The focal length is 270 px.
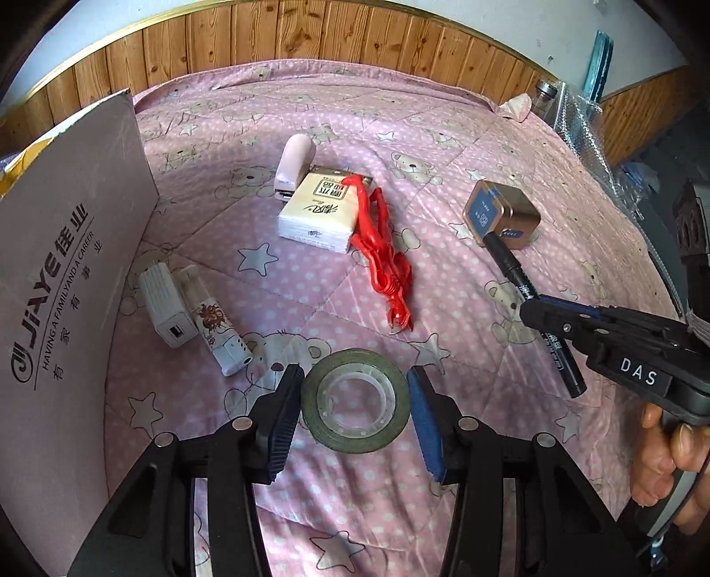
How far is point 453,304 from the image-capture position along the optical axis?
0.603ft

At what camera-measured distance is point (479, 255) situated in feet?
0.713

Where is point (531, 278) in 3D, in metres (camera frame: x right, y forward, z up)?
(0.163, 0.213, 0.021)

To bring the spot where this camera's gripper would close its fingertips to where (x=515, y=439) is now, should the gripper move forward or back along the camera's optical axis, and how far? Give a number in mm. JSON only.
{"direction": "back", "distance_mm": 62}

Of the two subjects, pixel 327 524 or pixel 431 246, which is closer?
pixel 327 524

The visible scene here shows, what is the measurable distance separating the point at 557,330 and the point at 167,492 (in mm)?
192

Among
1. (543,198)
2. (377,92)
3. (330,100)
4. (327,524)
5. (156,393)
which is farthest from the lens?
(377,92)

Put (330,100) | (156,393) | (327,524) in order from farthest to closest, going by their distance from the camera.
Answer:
(330,100) > (156,393) > (327,524)

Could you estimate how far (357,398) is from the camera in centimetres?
14.1

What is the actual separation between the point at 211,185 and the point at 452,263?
230 mm

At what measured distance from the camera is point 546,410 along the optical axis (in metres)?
0.147

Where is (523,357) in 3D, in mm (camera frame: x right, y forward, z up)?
(123, 168, -41)

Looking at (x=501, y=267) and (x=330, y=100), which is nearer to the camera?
(x=501, y=267)

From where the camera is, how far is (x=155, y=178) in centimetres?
21.9

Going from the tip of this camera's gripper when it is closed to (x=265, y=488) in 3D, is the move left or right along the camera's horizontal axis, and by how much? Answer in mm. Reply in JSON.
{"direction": "left", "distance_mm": 44}

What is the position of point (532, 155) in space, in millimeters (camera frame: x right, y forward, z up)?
(371, 420, 304)

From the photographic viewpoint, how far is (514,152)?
394 millimetres

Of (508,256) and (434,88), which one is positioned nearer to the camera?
(508,256)

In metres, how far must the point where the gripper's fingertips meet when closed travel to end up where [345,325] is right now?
0.040

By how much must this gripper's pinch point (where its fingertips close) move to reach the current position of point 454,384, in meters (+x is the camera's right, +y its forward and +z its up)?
(0.061, 0.022, -0.016)

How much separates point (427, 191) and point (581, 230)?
27.1 cm

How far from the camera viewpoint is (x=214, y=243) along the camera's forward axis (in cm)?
18.4

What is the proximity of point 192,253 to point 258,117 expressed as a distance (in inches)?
10.10

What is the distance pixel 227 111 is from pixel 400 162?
11.38 inches

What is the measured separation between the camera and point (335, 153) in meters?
0.272

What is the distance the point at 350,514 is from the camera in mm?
106

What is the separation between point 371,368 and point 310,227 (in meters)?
0.106
